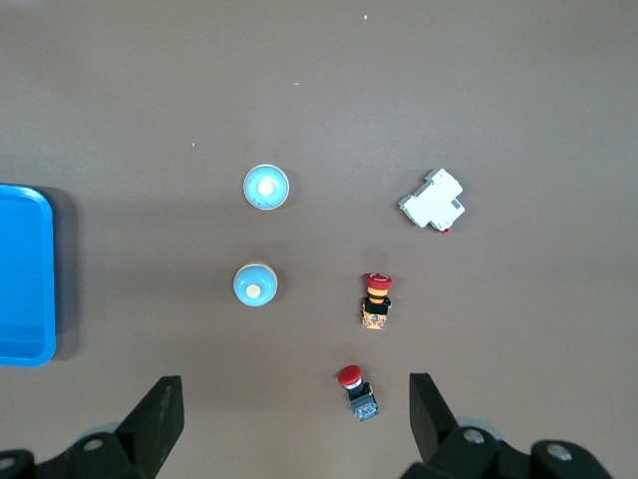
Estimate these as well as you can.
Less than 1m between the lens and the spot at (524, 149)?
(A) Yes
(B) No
A

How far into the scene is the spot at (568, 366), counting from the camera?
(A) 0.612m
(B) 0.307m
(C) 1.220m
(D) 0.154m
A

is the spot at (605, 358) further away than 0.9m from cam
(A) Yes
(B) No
B

